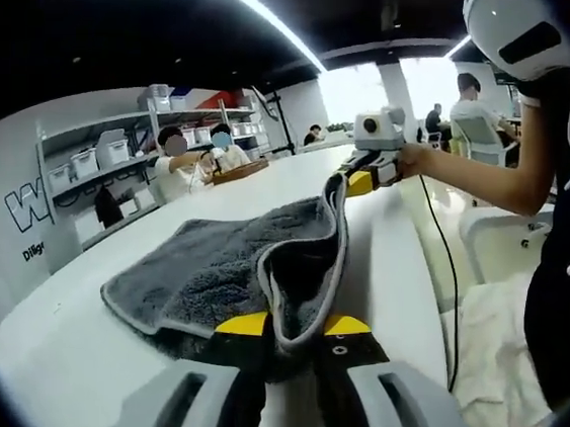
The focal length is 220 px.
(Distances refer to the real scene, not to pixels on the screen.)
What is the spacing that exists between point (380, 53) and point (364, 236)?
5819 millimetres

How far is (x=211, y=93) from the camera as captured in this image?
4031mm

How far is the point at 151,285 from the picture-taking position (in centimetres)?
21.7

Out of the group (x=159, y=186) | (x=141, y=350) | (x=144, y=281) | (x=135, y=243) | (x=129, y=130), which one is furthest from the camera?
(x=129, y=130)

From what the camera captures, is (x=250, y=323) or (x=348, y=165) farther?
(x=348, y=165)

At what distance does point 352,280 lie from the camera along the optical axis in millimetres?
171

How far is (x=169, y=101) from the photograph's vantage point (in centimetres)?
249.0

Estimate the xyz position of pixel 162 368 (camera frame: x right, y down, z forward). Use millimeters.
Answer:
(-96, 119, 112)

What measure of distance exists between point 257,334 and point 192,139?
3.525 m

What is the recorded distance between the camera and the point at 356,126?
316mm

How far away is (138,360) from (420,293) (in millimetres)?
241

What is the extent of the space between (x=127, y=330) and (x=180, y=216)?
55.9 cm

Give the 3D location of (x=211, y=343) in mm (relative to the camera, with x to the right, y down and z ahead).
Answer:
(-31, 53, 72)

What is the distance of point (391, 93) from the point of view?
4.364m

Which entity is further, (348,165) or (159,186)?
(159,186)

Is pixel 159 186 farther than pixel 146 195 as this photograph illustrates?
No

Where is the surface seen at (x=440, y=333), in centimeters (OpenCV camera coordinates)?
(9.7, 7.5, 9.1)

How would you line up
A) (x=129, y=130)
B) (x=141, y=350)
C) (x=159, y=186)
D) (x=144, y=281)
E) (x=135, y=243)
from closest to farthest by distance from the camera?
(x=141, y=350) → (x=144, y=281) → (x=135, y=243) → (x=159, y=186) → (x=129, y=130)

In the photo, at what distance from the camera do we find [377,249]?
8.07 inches

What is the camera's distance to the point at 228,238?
29.2 cm

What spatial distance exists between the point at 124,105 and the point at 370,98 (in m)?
5.366

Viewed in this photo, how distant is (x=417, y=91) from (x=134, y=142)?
6153 mm

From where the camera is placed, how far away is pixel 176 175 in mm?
1486
